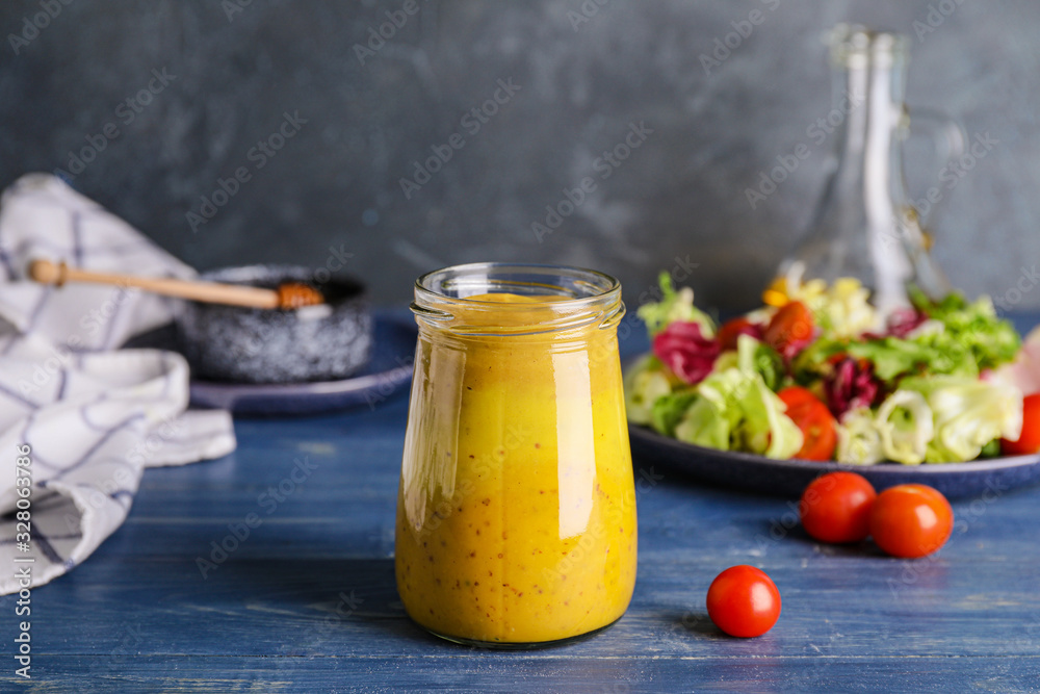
Check if the glass jar seen at x=517, y=457 is closer to camera than the glass carafe with handle. Reply YES or NO. -> YES.
Which one is less deep in the scene, the wooden honey dipper or the cherry tomato seen at x=911, y=520? -> cherry tomato
Looking at this photo, what's the depth of the spot at x=575, y=585 in mm? A rough figure will do. -> 490
